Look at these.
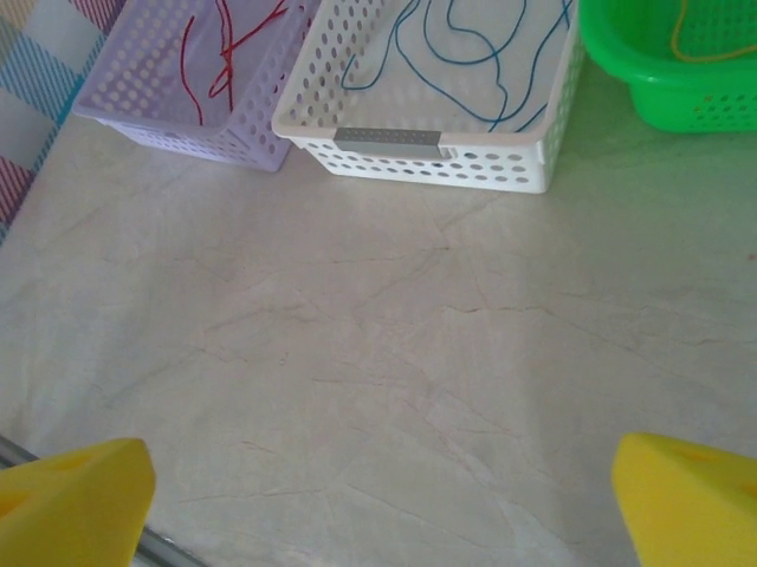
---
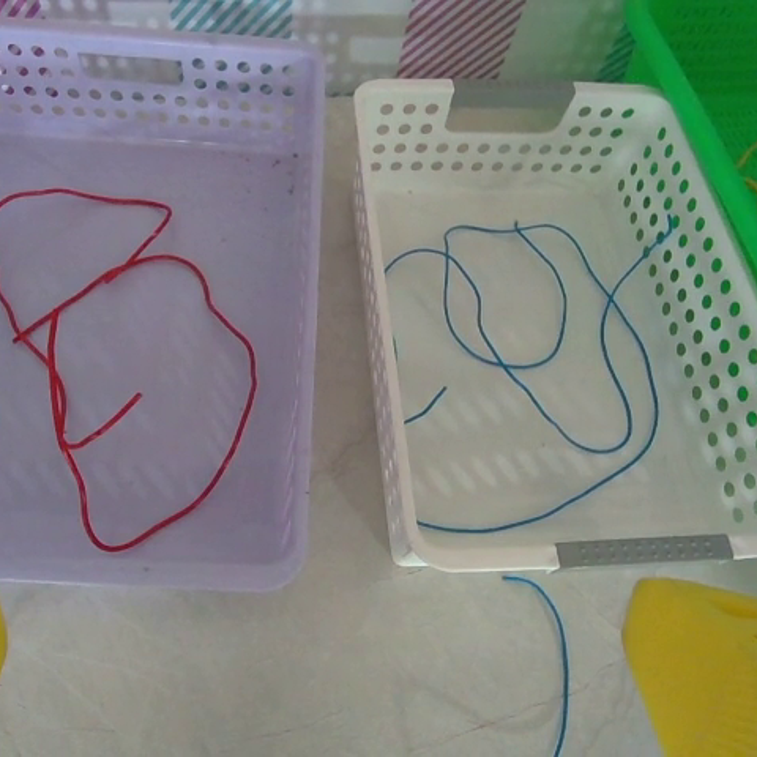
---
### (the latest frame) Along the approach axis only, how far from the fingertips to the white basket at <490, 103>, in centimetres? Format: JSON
{"estimate_cm": 36.7}

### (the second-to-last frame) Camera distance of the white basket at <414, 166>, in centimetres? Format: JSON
{"estimate_cm": 34.7}

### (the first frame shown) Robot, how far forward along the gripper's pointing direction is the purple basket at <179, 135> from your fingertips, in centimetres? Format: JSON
{"estimate_cm": 36.8}

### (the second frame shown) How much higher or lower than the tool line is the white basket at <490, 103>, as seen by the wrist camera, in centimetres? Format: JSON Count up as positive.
{"up_cm": 5.9}

